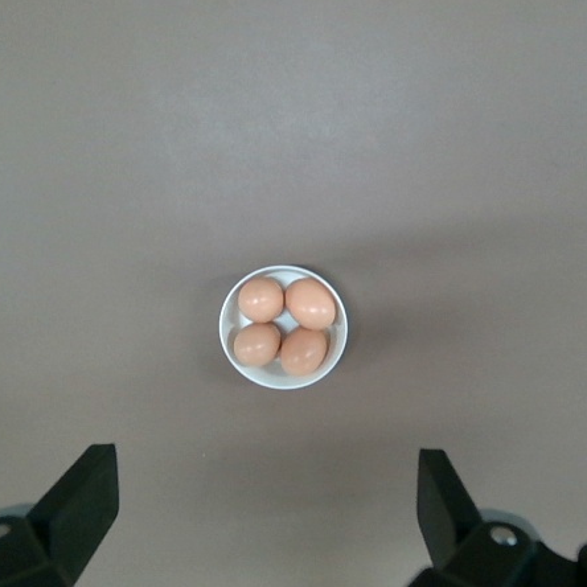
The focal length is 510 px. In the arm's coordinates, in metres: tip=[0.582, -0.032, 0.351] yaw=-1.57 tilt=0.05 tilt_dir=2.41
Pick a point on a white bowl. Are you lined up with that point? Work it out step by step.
White bowl: pixel (269, 376)
Where the gripper would land: (302, 283)
Error right in the image ≈ -0.034 m
Error up in the image ≈ -0.090 m
Image right, in the arm's axes = (cos(yaw), sin(yaw)) = (cos(-1.57), sin(-1.57)) = (0.001, -1.000)
Image up, in the arm's axes = (-sin(yaw), cos(yaw)) = (1.000, 0.001)
Move = error right × image right + error up × image up = -0.034 × (0.001, -1.000) + (-0.090) × (1.000, 0.001) = (-0.090, 0.034) m
Goal = tip + move = (0.582, -0.032) + (-0.090, 0.034) = (0.492, 0.002) m
Distance to move = √((-0.090)² + 0.034²) = 0.096 m
Lined up (within 0.02 m)? 0.096 ≥ 0.02, so no
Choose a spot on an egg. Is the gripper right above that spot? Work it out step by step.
Egg: pixel (310, 303)
Where the gripper would land: (302, 283)
Error right in the image ≈ 0.007 m
Error up in the image ≈ -0.017 m
Image right, in the arm's axes = (cos(yaw), sin(yaw)) = (cos(-1.57), sin(-1.57)) = (0.001, -1.000)
Image up, in the arm's axes = (-sin(yaw), cos(yaw)) = (1.000, 0.001)
Move = error right × image right + error up × image up = 0.007 × (0.001, -1.000) + (-0.017) × (1.000, 0.001) = (-0.017, -0.007) m
Goal = tip + move = (0.582, -0.032) + (-0.017, -0.007) = (0.565, -0.039) m
Distance to move = √((-0.017)² + (-0.007)²) = 0.018 m
Lined up (within 0.02 m)? 0.018 < 0.02, so yes
